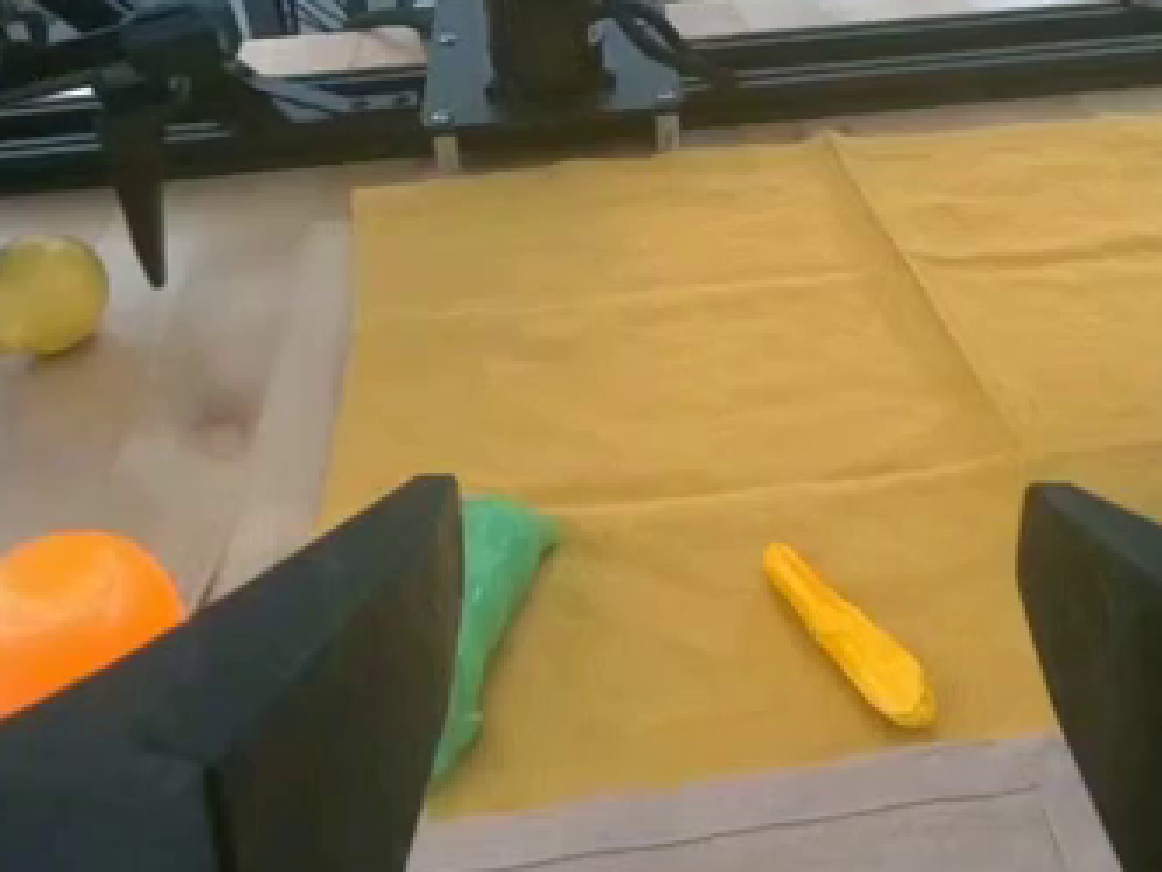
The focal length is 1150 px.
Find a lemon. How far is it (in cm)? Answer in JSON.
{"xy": [40, 292], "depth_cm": 40.8}
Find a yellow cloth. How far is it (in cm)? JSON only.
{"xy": [757, 344], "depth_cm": 40.8}
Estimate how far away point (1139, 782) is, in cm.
8.7
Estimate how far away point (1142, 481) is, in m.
0.342
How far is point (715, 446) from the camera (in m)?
0.366
